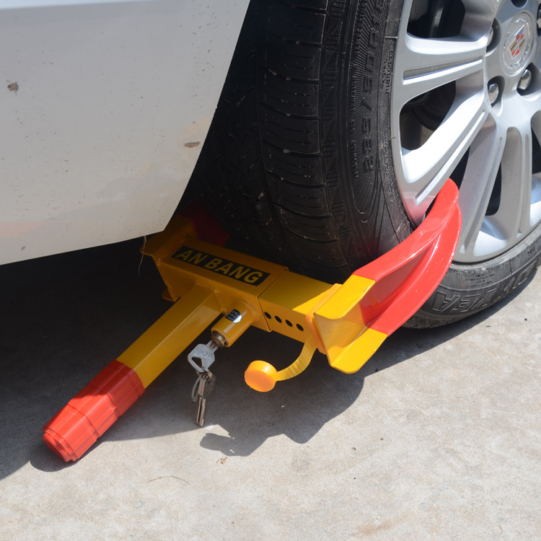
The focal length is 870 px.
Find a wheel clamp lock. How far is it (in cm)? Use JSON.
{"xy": [260, 307], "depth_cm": 89.3}
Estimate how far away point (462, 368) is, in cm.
98.3
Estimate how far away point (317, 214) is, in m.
0.843
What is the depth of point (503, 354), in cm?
100.7
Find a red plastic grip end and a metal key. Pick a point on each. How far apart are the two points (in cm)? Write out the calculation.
Red plastic grip end: pixel (92, 411), depth ~ 85.0 cm
Metal key: pixel (203, 394), depth ~ 88.0 cm
Gap in the image plane ~ 10.6 cm
Depth gap = 88.0 - 85.0 = 3.0 cm
Total distance = sqrt(gap in the image plane**2 + depth gap**2) = sqrt(10.6**2 + 3.0**2) = 11.0 cm
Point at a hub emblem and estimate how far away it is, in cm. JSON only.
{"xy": [518, 43], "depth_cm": 98.3}
